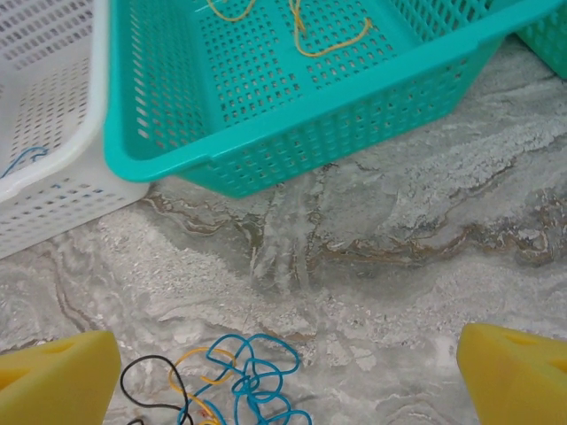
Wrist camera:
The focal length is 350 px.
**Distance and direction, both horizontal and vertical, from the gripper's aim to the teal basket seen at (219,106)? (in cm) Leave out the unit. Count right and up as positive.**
[-6, 2]

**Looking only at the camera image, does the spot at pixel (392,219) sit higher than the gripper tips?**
yes

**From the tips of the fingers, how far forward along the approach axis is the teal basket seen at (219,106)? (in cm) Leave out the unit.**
28

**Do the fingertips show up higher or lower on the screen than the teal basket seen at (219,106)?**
lower

